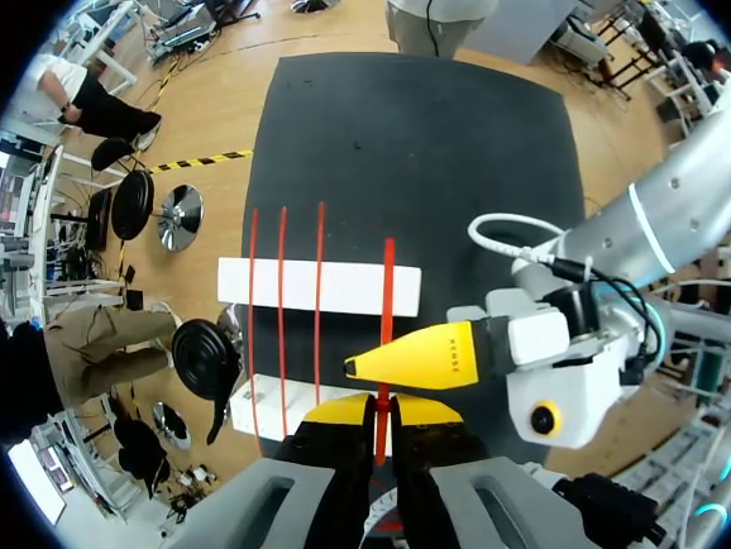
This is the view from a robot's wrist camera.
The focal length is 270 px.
Q1. the depth at the spot at (199,208)?
A1. 123.3 centimeters.

Q2. Estimate the real-world distance between the spot at (233,381) and the spot at (426,172).
A2. 91.7 centimeters.

Q3. How much more depth does the spot at (368,146) have than the spot at (338,301)?
A3. 10.3 centimeters.

Q4. If I'm looking through this camera, how far away is the spot at (426,172)?
A4. 43.6 centimeters.

Q5. camera to the spot at (233,381) distance pls
A5. 84.4 centimeters.

Q6. Compare the spot at (553,320) with the spot at (392,82): which one is closer to the camera?
A6. The spot at (553,320).

